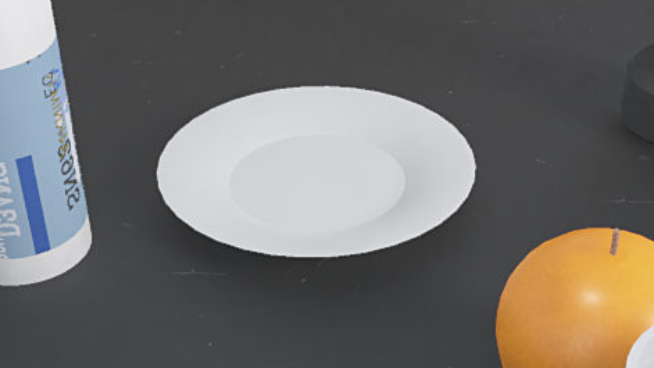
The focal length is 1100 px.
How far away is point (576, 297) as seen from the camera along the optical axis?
38.6 cm

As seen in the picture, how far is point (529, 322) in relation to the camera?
39.4cm

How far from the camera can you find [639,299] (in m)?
0.383

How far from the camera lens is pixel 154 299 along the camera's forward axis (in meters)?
0.496

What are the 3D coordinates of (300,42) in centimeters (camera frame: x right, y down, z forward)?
(-1.7, -9.1, 71.1)

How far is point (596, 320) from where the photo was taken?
38.1 cm

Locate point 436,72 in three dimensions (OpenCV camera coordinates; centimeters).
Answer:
(6.7, -6.8, 67.4)

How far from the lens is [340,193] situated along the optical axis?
557mm

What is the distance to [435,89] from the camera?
656 mm

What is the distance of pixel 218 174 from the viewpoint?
569mm
